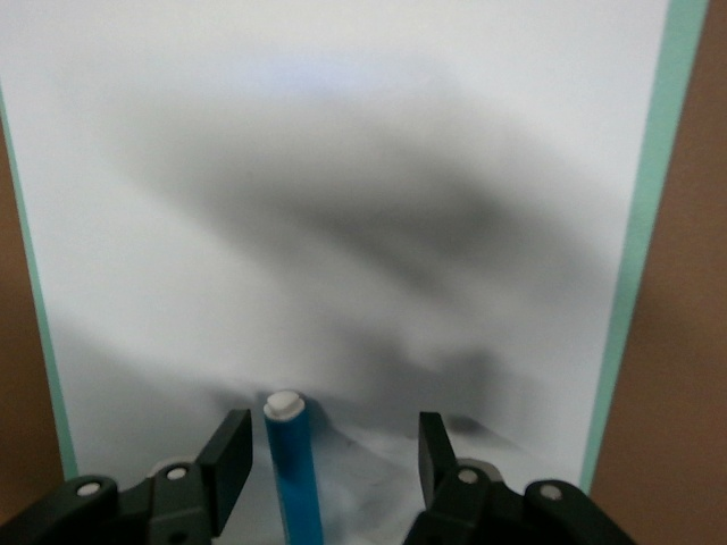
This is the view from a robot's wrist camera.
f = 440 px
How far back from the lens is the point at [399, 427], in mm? 170 mm
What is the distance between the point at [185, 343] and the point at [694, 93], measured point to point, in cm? 19.0 cm
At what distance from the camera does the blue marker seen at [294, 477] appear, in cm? 16.4 cm
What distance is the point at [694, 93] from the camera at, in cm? 13.0 cm
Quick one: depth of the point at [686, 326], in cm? 14.9 cm
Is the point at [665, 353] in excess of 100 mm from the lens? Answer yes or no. Yes
